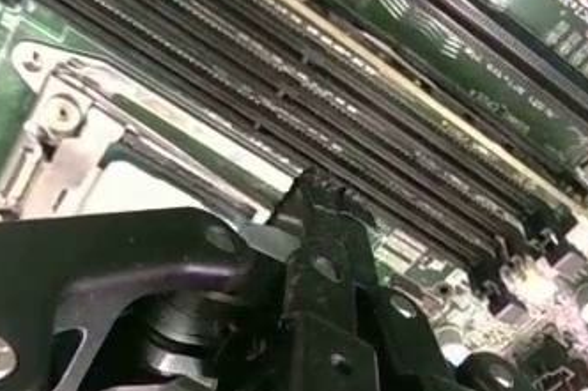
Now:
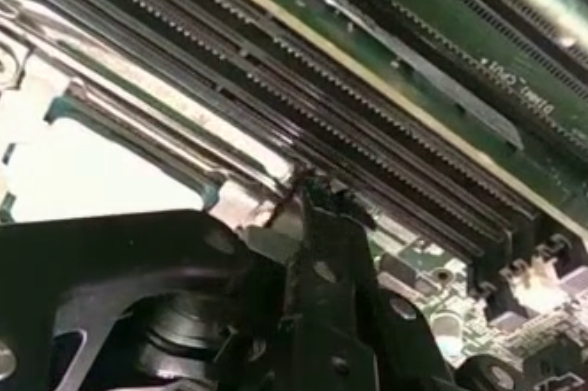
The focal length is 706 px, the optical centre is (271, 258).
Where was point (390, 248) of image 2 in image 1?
[398, 268]
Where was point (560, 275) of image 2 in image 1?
[551, 263]
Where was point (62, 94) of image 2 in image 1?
[117, 140]
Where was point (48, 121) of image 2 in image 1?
[101, 166]
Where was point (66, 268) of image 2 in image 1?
on the gripper
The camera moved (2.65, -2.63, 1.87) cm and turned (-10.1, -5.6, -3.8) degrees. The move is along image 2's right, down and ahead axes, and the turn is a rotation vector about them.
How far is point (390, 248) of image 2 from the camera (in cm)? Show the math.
Same point in image 1: (398, 268)
Lens distortion: small
With the camera's turn undone = (398, 268) rotated by (10.1, 5.6, 3.8) degrees = (476, 152)
Disparity in y = 152 - 248 = -96 px
Pixels from centre = 152 - 258 = -106 px
Depth = (focal length * move down - pixels from centre * move ahead) / disparity = (706 * (-2.63) - (-106) * 1.87) / (-96) = (-1856.78 - (-198.22)) / (-96) = -1658.56 / (-96) = 17.3 cm
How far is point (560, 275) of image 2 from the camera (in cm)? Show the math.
Same point in image 1: (551, 263)
Lens distortion: small
With the camera's turn undone = (551, 263) rotated by (10.1, 5.6, 3.8) degrees = (642, 157)
Disparity in y = 157 - 275 = -118 px
Pixels from centre = 157 - 258 = -101 px
Depth = (focal length * move down - pixels from centre * move ahead) / disparity = (706 * (-2.63) - (-101) * 1.87) / (-118) = (-1856.78 - (-188.87)) / (-118) = -1667.91 / (-118) = 14.1 cm
